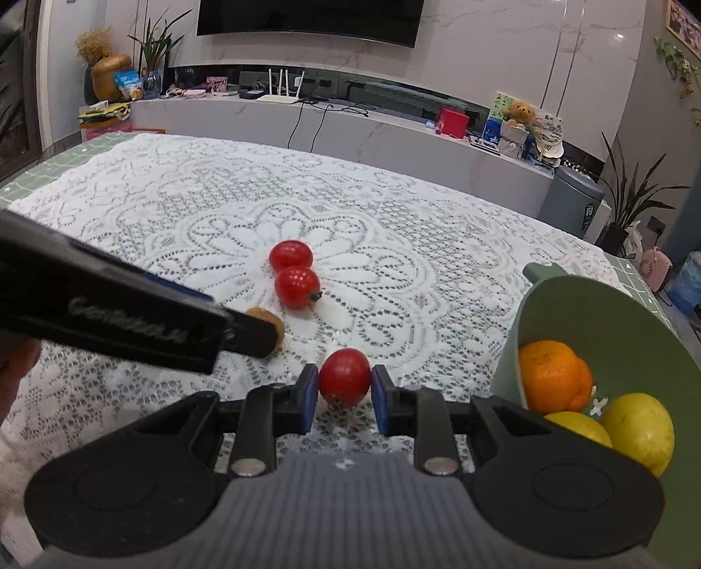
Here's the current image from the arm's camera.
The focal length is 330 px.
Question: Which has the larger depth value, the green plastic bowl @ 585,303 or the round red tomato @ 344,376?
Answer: I'd go with the green plastic bowl.

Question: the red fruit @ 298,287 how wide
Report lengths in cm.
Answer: It measures about 2.9 centimeters.

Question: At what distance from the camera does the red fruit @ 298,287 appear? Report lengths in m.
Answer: 0.213 meters, roughly.

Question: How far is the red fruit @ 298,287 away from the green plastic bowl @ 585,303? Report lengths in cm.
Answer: About 19.1 centimeters, straight-line.

